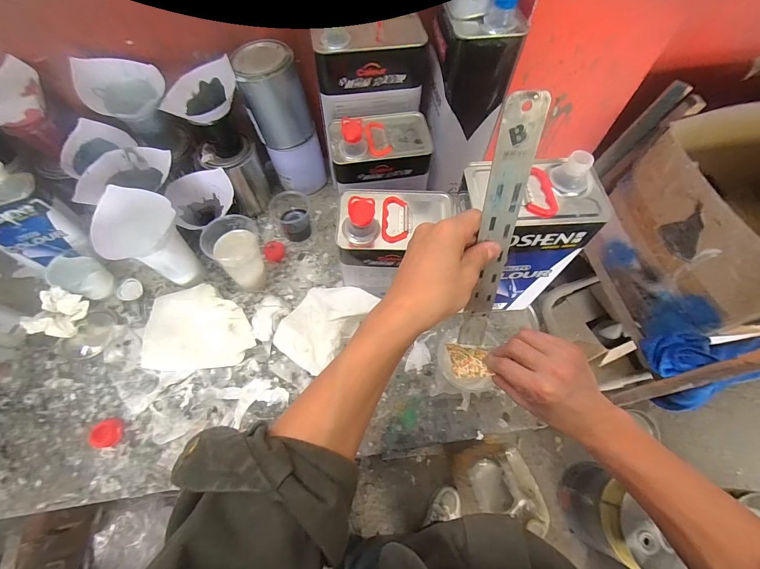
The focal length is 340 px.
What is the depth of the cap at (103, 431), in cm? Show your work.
Opposite edges: (89, 433), (123, 433)
Actual size ≈ 5.3 cm
Size in the image = 123 − 89 = 34 px
Distance from the camera = focal length × actual size / size in the image = 340 × 5.3 / 34 = 53.0 cm
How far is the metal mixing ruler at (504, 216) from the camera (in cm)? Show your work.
Opposite edges: (531, 90), (461, 343)
Actual size ≈ 25.5 cm
Size in the image = √((531 − 461)² + (343 − 90)²) = 263 px
Distance from the camera = focal length × actual size / size in the image = 340 × 25.5 / 263 = 33.0 cm
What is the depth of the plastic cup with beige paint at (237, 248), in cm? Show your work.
Opposite edges: (244, 215), (245, 290)
Actual size ≈ 12.9 cm
Size in the image = √((245 − 244)² + (290 − 215)²) = 75 px
Distance from the camera = focal length × actual size / size in the image = 340 × 12.9 / 75 = 58.5 cm
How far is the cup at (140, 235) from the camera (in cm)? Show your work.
Opposite edges: (90, 226), (202, 266)
Actual size ≈ 19.7 cm
Size in the image = √((202 − 90)² + (266 − 226)²) = 119 px
Distance from the camera = focal length × actual size / size in the image = 340 × 19.7 / 119 = 56.3 cm
